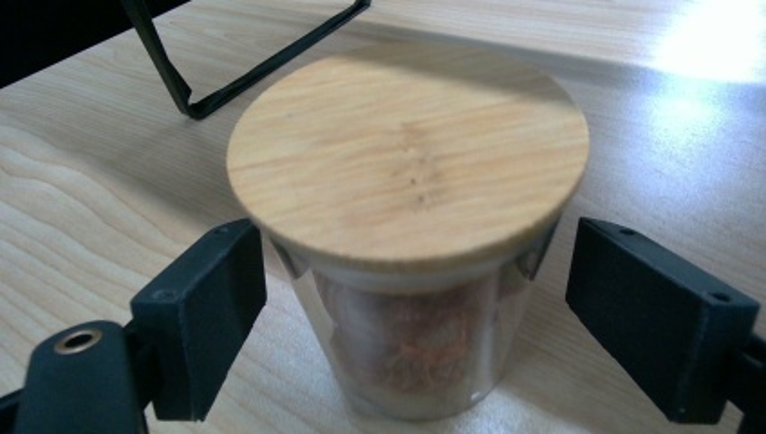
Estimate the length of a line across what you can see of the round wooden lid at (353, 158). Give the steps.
Actual size ≈ 6.3 cm
Opposite edges: (228, 158), (586, 158)
Apparent size = 586 - 228 = 358 px
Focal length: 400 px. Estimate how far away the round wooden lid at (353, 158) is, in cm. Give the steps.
Distance = focal length · actual size / apparent size = 400 · 6.3 / 358 = 7.0 cm
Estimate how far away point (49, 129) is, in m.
0.25
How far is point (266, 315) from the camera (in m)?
0.14
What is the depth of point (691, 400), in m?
0.07
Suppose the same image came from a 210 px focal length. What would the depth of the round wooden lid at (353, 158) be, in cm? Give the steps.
Distance = focal length · actual size / apparent size = 210 · 6.3 / 358 = 3.7 cm
